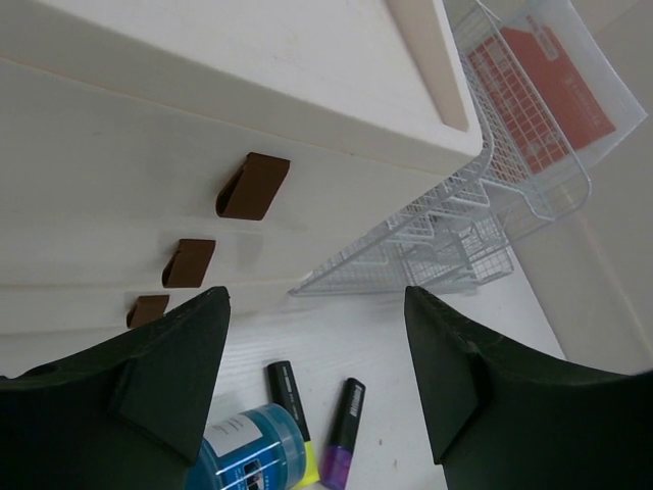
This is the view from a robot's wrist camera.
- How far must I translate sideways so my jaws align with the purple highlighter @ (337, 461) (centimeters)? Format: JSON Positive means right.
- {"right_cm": 1.3}
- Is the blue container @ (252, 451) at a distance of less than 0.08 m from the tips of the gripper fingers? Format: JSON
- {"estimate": false}
